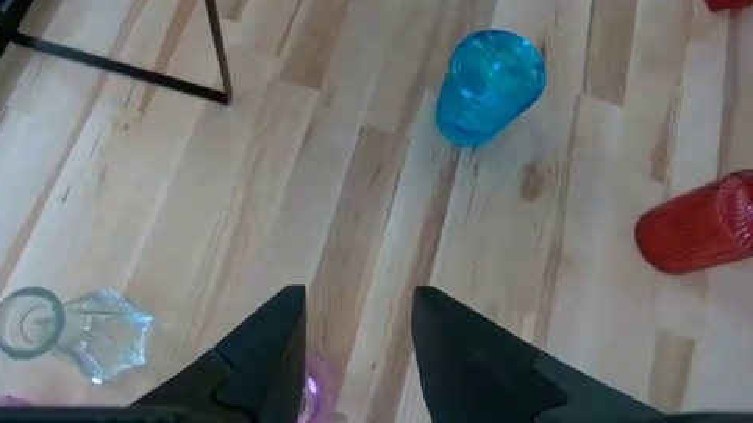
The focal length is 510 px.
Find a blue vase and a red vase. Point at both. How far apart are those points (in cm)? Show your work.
Blue vase: at (496, 77), depth ~ 35.8 cm
Red vase: at (731, 222), depth ~ 33.2 cm
Gap across the image ~ 18.1 cm
Depth gap = 35.8 - 33.2 = 2.6 cm
Distance = sqrt(gap across the image**2 + depth gap**2) = sqrt(18.1**2 + 2.6**2) = 18.3 cm
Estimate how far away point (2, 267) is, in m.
0.39
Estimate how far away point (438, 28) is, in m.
0.47
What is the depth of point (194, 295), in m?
0.39
